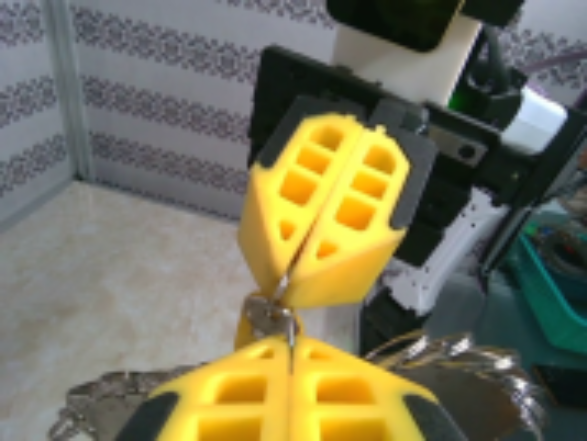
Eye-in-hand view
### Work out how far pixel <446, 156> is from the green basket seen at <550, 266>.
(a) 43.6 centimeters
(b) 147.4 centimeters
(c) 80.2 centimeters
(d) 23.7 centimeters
(c)

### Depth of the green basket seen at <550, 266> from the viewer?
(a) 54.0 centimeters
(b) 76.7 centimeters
(b)

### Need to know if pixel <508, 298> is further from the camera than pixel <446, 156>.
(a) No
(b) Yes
(b)

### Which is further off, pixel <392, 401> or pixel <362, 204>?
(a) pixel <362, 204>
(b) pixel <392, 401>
(a)

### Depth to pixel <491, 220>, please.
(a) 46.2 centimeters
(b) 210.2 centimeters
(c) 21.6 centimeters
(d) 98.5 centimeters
(a)

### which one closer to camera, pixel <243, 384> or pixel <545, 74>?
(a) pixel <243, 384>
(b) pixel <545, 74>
(a)

